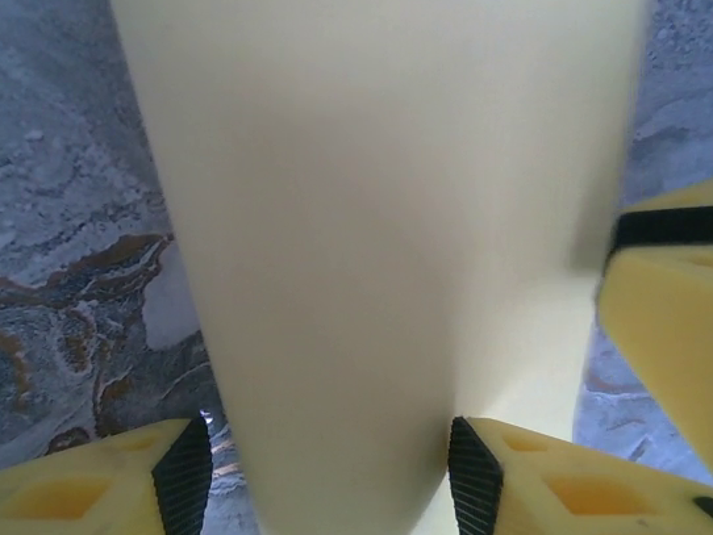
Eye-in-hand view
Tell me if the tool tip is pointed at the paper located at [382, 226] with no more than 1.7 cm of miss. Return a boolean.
False
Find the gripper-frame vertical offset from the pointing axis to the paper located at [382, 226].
Up 3.6 cm
